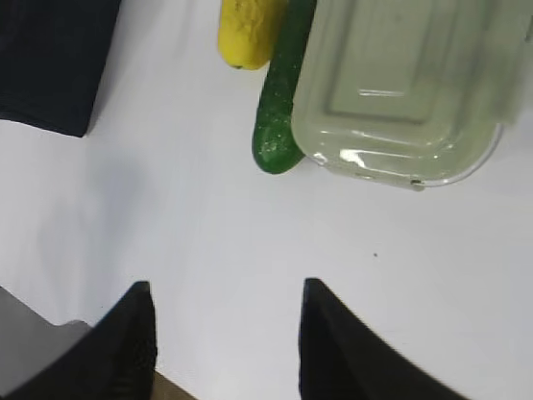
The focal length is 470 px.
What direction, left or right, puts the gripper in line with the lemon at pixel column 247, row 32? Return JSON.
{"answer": "right"}

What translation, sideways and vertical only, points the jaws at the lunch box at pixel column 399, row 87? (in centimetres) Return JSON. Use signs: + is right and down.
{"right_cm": 8.3, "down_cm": -3.6}

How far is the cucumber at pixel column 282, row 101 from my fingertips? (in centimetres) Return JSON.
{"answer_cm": 19.6}

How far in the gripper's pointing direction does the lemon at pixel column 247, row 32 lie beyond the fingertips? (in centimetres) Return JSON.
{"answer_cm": 23.1}

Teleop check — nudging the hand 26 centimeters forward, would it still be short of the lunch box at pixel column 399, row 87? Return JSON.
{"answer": false}

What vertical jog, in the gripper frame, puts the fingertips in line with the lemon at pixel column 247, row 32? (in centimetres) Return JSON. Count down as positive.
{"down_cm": -5.3}

